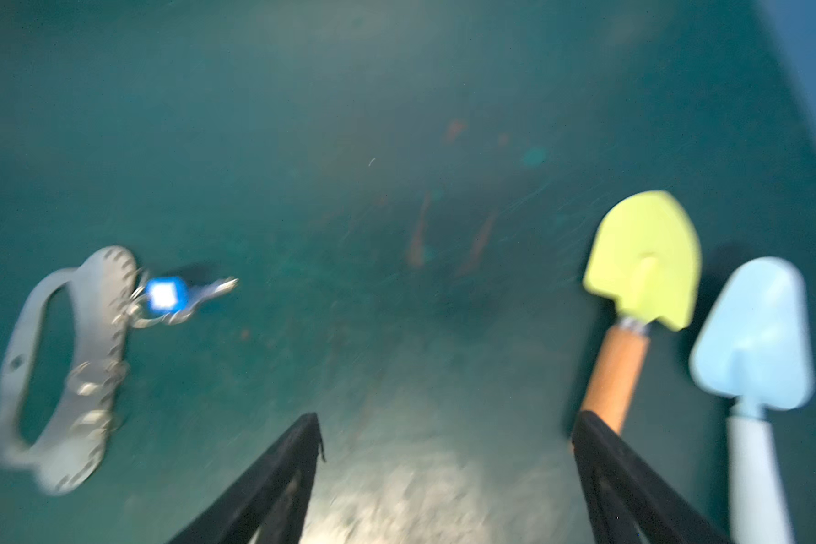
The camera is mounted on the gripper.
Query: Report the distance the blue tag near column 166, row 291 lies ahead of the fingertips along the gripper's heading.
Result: 0.122m or so.
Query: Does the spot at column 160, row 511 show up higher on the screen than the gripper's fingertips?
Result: No.
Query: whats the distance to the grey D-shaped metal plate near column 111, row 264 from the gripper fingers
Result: 0.289m in a straight line.
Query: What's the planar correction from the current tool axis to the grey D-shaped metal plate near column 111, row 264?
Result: It's 0.248m left and 0.026m down in the gripper's frame.
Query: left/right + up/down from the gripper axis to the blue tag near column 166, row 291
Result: To center the blue tag near column 166, row 291 on the tool axis, the gripper moves 0.192m left and 0.034m down.
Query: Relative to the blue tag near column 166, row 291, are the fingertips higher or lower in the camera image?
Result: The fingertips are lower in the camera image.
